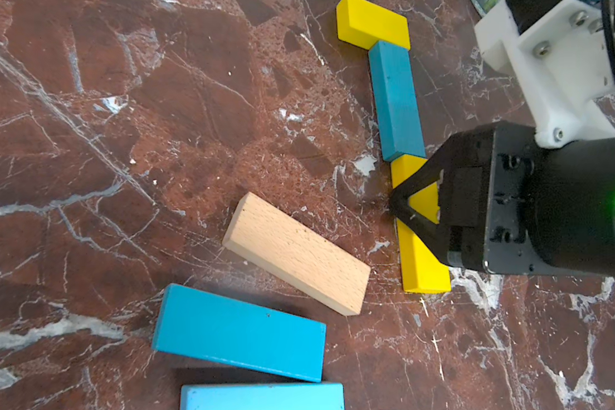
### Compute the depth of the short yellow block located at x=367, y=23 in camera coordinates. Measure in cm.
Depth: 28.9 cm.

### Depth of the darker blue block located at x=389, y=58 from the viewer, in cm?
About 29.0 cm from the camera.

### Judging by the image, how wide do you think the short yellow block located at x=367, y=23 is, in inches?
It measures about 1.3 in.

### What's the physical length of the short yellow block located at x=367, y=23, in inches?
2.5 in, roughly.

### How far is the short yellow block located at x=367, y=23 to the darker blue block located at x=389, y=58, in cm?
Estimated: 3.1 cm.

